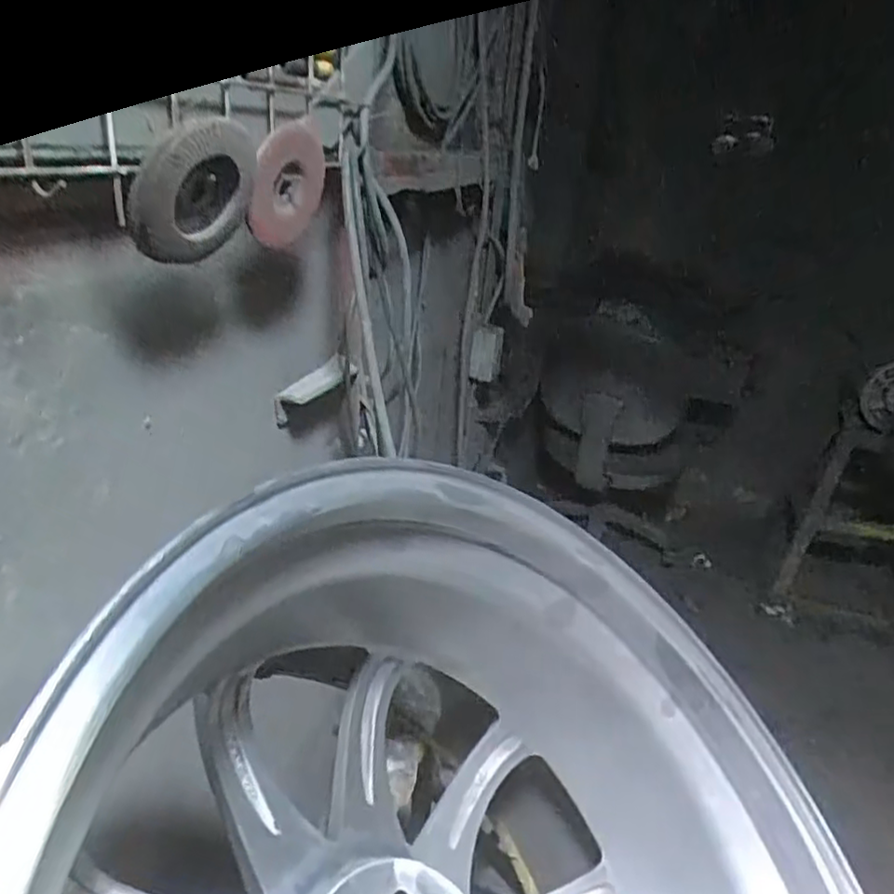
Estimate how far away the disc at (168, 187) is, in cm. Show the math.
Endpoints: (191, 119), (191, 264)
True size ~ 9.7 cm
Apparent size = 264 - 119 = 145 px
Focal length ~ 680 px
Distance = focal length * true size / apparent size = 680 * 9.7 / 145 = 45.5 cm
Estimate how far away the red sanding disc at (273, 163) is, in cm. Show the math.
Endpoints: (298, 119), (277, 249)
True size ~ 10.8 cm
Apparent size = sqrt((298 - 277)**2 + (249 - 119)**2) = 132 px
Distance = focal length * true size / apparent size = 680 * 10.8 / 132 = 55.6 cm
